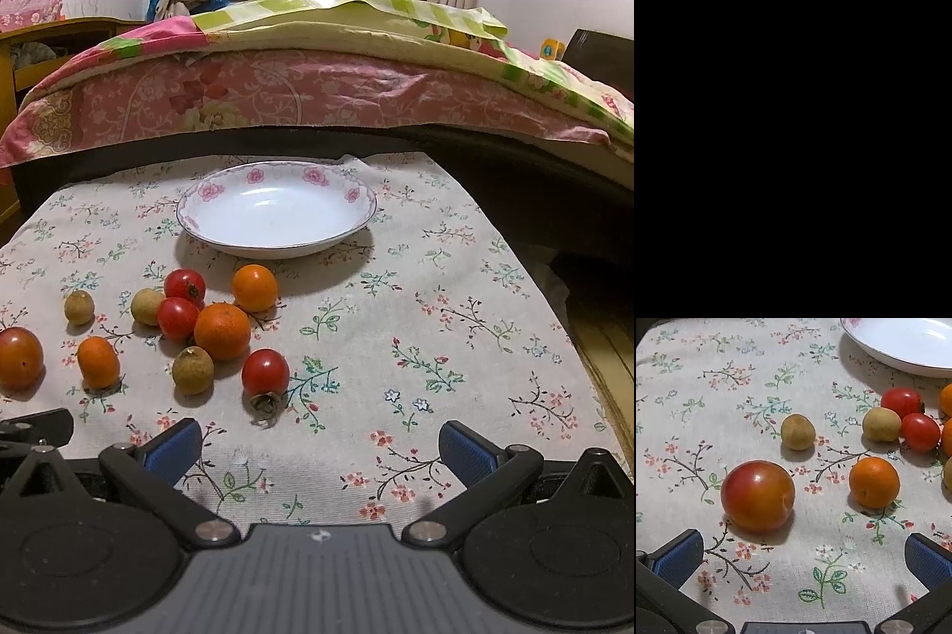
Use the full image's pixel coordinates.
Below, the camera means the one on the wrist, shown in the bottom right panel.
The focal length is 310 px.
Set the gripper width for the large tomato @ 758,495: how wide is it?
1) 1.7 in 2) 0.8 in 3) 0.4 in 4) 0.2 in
1) 1.7 in
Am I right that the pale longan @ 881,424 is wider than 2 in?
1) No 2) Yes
1) No
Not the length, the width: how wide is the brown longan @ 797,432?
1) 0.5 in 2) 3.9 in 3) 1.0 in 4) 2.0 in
3) 1.0 in
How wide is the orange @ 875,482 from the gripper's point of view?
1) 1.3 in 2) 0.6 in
1) 1.3 in
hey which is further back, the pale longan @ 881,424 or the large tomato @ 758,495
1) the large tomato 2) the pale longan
2) the pale longan
